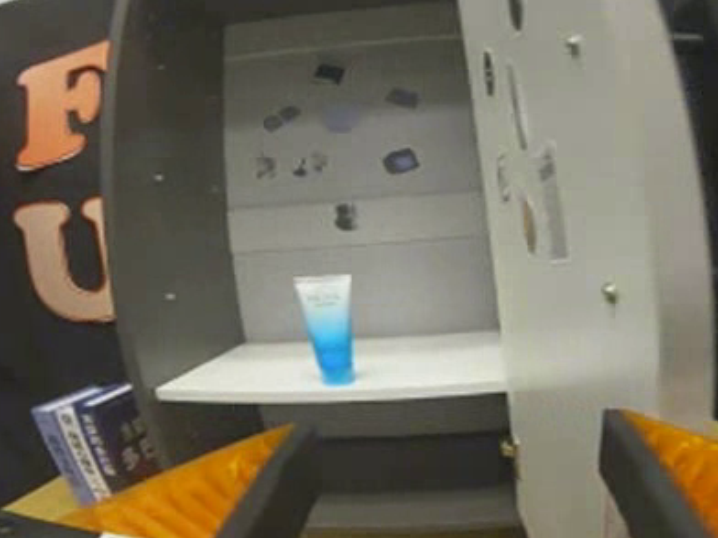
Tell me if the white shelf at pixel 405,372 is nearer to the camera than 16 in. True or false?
False
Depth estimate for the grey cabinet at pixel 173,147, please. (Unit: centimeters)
About 70.8 cm
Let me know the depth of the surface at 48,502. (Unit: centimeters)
About 94.6 cm
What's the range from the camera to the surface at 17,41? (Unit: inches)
About 49.9 in
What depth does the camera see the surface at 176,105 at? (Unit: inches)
About 28.1 in
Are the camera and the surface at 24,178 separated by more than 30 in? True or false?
True
